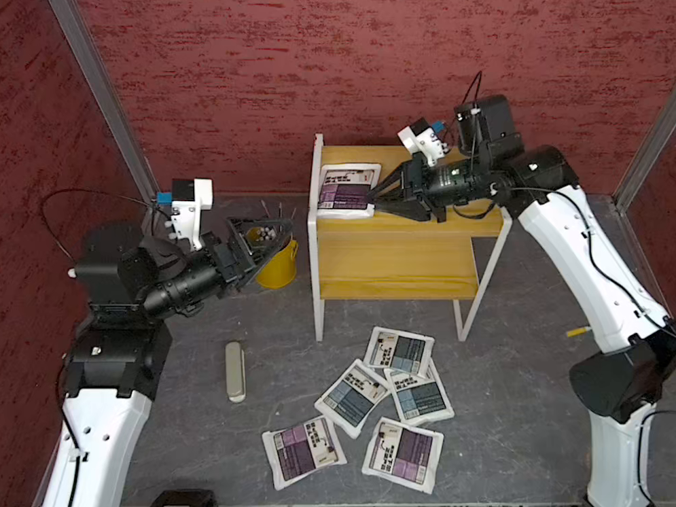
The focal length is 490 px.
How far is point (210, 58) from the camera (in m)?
0.982
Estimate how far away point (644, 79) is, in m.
1.025
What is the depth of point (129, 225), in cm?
49.3
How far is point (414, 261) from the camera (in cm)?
91.0
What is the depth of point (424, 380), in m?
0.921
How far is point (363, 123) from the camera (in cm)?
110.0
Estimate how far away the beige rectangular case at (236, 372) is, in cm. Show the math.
True size ≈ 11.2 cm
Endpoints: (236, 341), (236, 403)
Size in the image = 403 − 341 = 62 px
Depth = focal length × true size / size in the image = 490 × 11.2 / 62 = 88.5 cm
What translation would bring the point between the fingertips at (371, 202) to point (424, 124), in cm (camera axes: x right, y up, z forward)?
7.9, 11.4, -0.8
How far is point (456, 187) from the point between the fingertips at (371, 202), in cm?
14.0
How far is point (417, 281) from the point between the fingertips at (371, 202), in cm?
21.1
